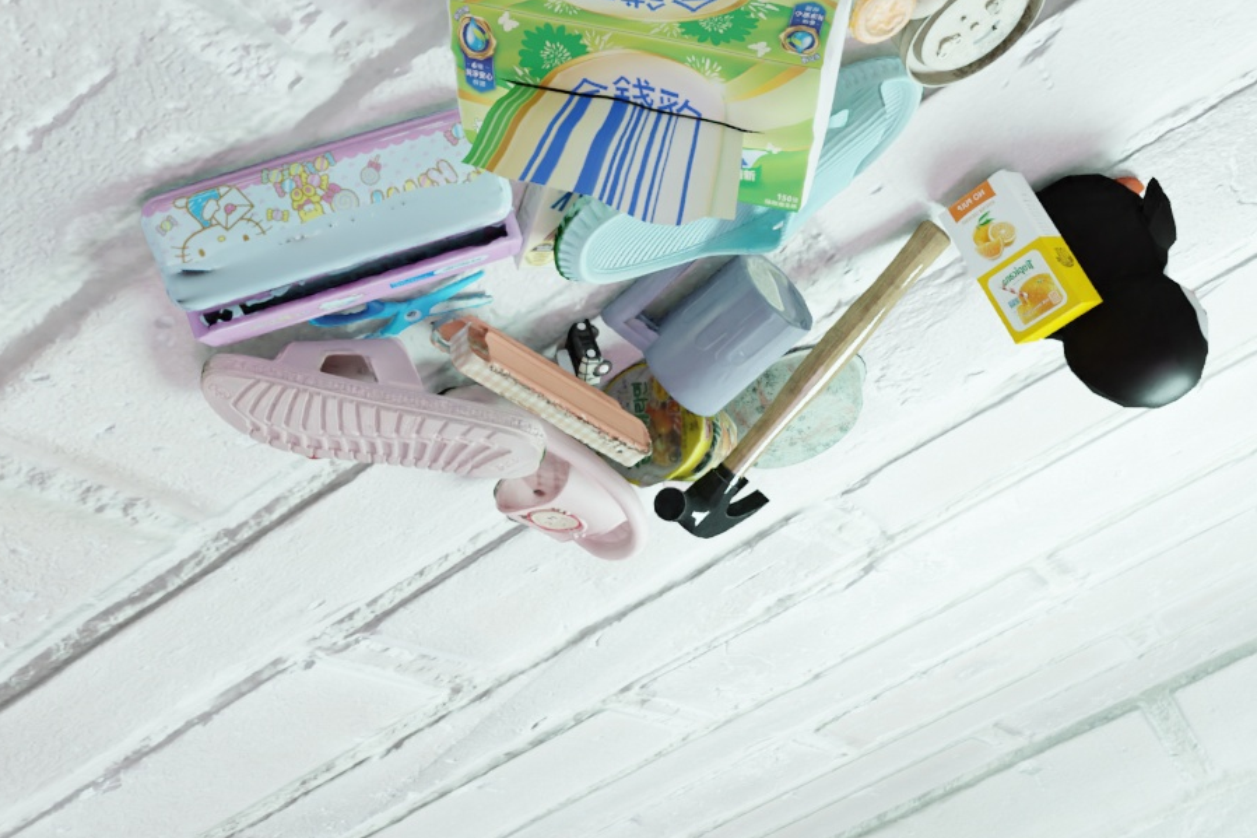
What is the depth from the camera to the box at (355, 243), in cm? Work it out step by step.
Edge pixels: (163, 283), (506, 180)
Physical size parallel to the image plane ≈ 21.9 cm
Size in pixels = √((506 - 163)² + (283 - 180)²) = 358 px
Focal length ≈ 1280 px
Depth = focal length · physical size / size in pixels = 1280 · 21.9 / 358 = 78.3 cm
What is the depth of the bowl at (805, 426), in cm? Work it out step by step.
Edge pixels: (736, 436), (865, 362)
Physical size parallel to the image plane ≈ 13.2 cm
Size in pixels = √((865 - 736)² + (436 - 362)²) = 149 px
Depth = focal length · physical size / size in pixels = 1280 · 13.2 / 149 = 113.4 cm
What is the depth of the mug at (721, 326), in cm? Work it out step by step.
Edge pixels: (652, 376), (777, 266)
Physical size parallel to the image plane ≈ 12.4 cm
Size in pixels = √((777 - 652)² + (376 - 266)²) = 167 px
Depth = focal length · physical size / size in pixels = 1280 · 12.4 / 167 = 95.0 cm
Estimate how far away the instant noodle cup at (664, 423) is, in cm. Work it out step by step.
Edge pixels: (603, 387), (733, 443)
Physical size parallel to the image plane ≈ 11.7 cm
Size in pixels = √((733 - 603)² + (443 - 387)²) = 142 px
Depth = focal length · physical size / size in pixels = 1280 · 11.7 / 142 = 105.5 cm
